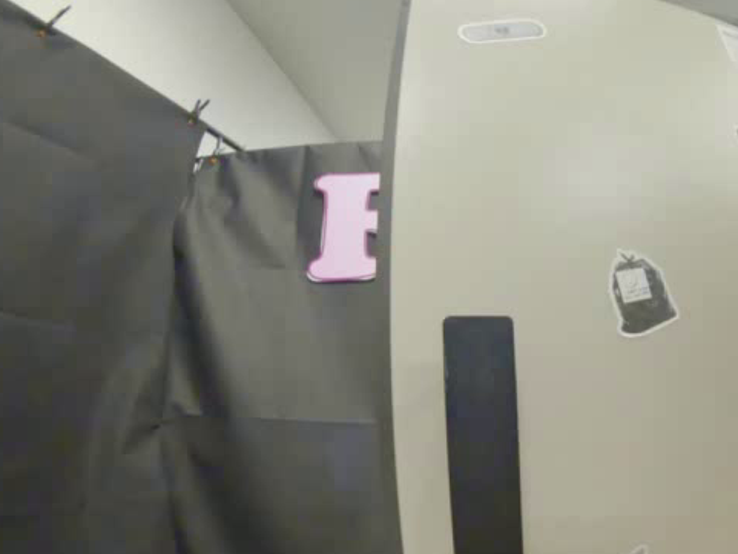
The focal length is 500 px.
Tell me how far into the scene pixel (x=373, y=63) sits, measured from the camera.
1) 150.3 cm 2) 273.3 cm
2

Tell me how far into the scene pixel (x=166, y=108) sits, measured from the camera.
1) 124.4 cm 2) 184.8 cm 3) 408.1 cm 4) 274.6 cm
1

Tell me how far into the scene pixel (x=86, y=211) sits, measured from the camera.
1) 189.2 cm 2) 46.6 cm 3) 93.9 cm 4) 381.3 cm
3

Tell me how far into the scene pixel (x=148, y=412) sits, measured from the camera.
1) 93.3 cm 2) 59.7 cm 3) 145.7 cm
1

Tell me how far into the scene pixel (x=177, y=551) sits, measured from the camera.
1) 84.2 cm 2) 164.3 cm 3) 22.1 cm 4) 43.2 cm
1

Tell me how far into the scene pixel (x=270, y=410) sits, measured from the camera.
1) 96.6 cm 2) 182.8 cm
1

